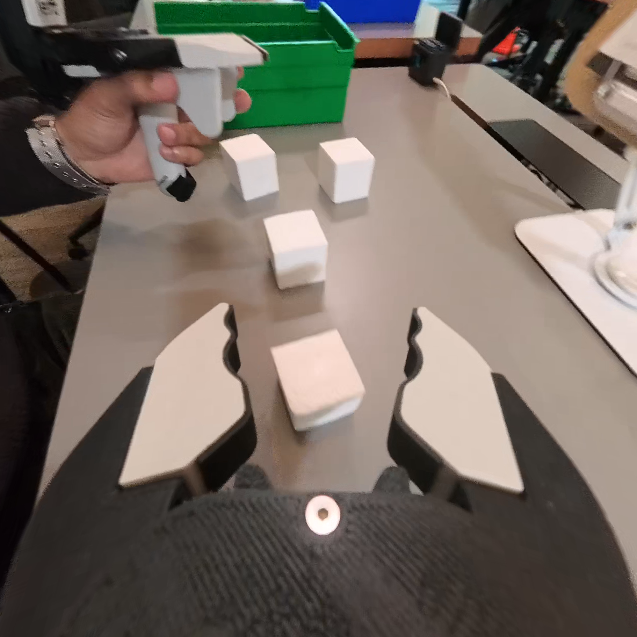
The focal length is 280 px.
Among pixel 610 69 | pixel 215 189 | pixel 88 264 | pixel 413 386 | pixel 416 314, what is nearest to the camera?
pixel 413 386

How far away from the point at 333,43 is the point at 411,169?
0.643ft

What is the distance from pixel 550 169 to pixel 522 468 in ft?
1.749

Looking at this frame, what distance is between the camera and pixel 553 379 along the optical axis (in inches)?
9.33

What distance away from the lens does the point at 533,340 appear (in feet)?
0.844

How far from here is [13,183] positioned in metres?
0.260

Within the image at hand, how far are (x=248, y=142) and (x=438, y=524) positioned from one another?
0.391 meters

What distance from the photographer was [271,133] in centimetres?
45.0

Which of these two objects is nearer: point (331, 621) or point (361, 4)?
point (331, 621)

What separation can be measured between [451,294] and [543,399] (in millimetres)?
118

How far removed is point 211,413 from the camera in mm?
74

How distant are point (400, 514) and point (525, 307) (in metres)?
0.302

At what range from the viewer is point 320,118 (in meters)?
0.463

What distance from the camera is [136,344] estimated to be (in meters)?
0.246

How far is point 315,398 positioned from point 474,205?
1.124 ft

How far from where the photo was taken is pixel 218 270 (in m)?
0.293

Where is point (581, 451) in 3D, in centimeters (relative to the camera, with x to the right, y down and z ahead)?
(19.8, 10.0, 20.6)

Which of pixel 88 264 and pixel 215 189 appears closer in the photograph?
pixel 215 189

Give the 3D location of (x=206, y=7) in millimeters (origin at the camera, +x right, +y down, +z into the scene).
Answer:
(-181, -505, 465)

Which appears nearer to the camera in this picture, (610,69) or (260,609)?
(260,609)

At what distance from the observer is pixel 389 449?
8.0 centimetres

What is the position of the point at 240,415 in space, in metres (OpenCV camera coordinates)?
(-0.020, 0.025, 0.073)

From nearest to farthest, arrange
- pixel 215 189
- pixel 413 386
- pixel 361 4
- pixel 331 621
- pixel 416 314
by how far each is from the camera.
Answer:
pixel 331 621 → pixel 413 386 → pixel 416 314 → pixel 215 189 → pixel 361 4
